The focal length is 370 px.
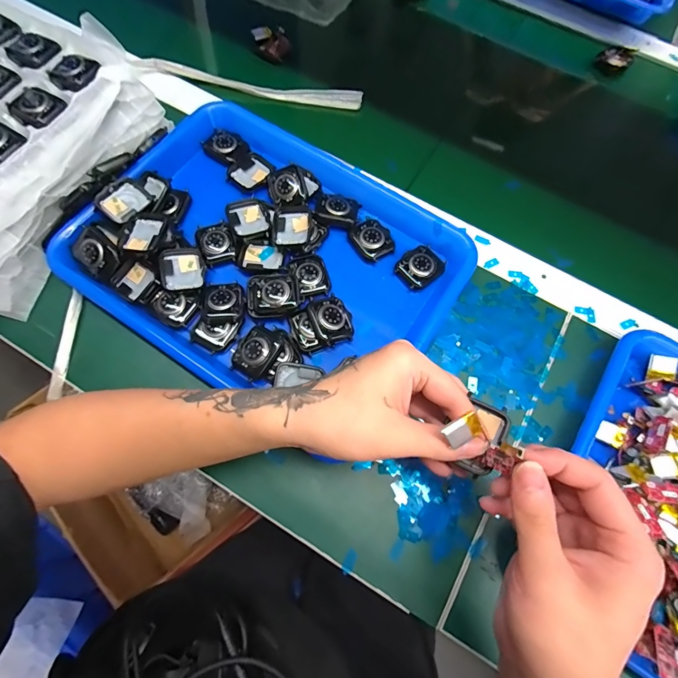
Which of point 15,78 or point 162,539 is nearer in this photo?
point 15,78

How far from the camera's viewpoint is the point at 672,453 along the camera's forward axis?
0.288 meters

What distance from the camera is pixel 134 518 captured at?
0.863 m

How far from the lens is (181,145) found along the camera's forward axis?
383mm

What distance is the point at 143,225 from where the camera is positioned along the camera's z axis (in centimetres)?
34.4

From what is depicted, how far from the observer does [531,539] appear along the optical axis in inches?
7.59

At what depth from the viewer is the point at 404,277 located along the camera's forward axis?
1.166 feet

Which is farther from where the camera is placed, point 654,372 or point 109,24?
point 109,24

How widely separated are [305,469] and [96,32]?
20.08 inches

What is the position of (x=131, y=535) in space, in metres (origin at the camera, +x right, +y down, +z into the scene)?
(-0.480, 0.456, 0.851)

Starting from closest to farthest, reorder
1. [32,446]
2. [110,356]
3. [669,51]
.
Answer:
[32,446] < [110,356] < [669,51]

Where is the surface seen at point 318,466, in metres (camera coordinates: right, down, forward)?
(-0.017, 0.107, 0.307)

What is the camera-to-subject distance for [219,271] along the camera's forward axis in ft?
1.164

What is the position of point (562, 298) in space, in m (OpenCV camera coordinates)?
(0.222, -0.040, 0.366)

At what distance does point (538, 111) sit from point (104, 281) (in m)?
0.868

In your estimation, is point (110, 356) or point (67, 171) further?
point (110, 356)

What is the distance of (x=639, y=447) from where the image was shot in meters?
0.303

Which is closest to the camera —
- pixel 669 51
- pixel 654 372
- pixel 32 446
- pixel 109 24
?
pixel 32 446

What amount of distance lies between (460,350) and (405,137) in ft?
0.933

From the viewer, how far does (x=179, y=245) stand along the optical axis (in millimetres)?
349

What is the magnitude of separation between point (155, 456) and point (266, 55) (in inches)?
19.18

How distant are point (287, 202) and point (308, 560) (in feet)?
1.348

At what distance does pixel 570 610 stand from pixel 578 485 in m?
0.059
